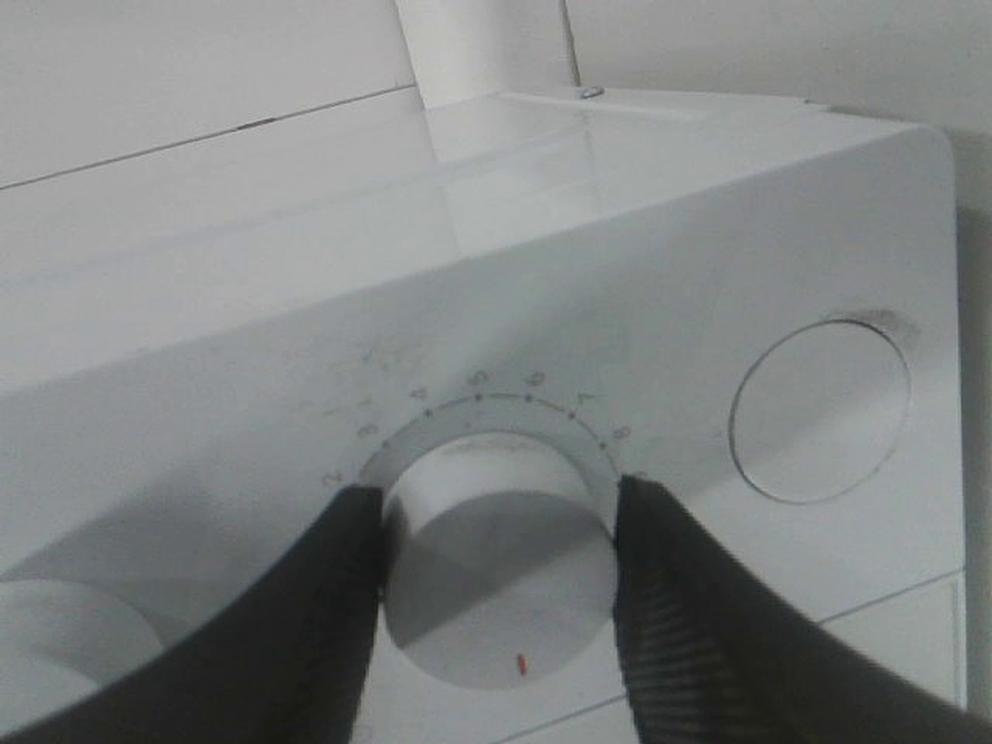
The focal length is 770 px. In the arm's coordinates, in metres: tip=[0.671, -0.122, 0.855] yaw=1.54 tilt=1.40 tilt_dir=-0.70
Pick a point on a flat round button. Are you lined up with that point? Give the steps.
Flat round button: pixel (820, 409)
Where the gripper would land, going straight down: (497, 542)
Gap right in the image ≈ -0.009 m, ignoring height (the point only appears right of the landing spot because of the viewpoint)
Gap up in the image ≈ -0.010 m, ignoring height (the point only appears above the landing spot because of the viewpoint)
Image right, in the arm's axes = (cos(yaw), sin(yaw)) = (cos(1.54), sin(1.54)) = (0.031, 1.000)
Image up, in the arm's axes = (-sin(yaw), cos(yaw)) = (-1.000, 0.031)
Move = gap right · image right + gap up · image up = -0.009 · (0.031, 1.000) + (-0.010) · (-1.000, 0.031) = (0.010, -0.009) m
Target = tip + move = (0.671, -0.122) + (0.010, -0.009) = (0.681, -0.131) m
Distance to move = √(0.010² + (-0.009)²) = 0.013 m
Lined up (within 0.02 m)? 0.013 < 0.02, so yes
